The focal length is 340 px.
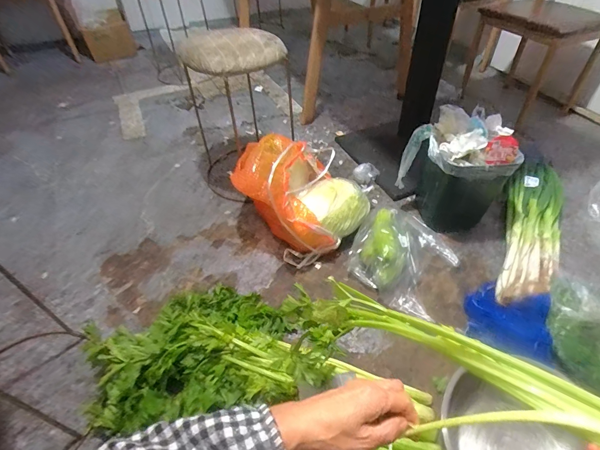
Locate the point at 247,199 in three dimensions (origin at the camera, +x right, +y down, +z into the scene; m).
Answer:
(-0.182, -0.091, 1.234)

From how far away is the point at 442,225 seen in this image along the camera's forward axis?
1.064 m

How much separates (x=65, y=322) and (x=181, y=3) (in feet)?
5.959

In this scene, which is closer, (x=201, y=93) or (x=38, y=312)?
(x=38, y=312)

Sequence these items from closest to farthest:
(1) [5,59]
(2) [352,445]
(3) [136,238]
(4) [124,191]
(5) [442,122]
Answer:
1. (2) [352,445]
2. (5) [442,122]
3. (3) [136,238]
4. (4) [124,191]
5. (1) [5,59]

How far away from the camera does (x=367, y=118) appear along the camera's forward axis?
5.352ft

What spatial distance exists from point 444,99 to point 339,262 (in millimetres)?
1326

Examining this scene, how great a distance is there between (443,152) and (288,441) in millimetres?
841

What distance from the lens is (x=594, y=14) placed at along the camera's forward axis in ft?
4.724

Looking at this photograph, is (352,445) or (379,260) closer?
(352,445)

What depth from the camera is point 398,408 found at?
0.336 metres

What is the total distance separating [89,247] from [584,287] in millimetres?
1426

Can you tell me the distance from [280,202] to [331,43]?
76.81 inches

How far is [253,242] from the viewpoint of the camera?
109.6 cm

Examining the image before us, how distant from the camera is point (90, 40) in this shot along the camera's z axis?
1989 millimetres

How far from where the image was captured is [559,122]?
1.605 metres

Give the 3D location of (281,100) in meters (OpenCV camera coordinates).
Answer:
(-0.095, -0.667, 1.842)

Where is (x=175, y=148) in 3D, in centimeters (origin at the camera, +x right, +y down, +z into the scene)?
(-53.6, -33.0, 152.4)

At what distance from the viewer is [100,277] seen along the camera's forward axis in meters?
1.038

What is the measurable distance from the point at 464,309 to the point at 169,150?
4.289ft

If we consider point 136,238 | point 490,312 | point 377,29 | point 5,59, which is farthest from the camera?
point 377,29

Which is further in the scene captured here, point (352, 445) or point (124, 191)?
point (124, 191)

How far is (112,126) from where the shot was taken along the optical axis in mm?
1657
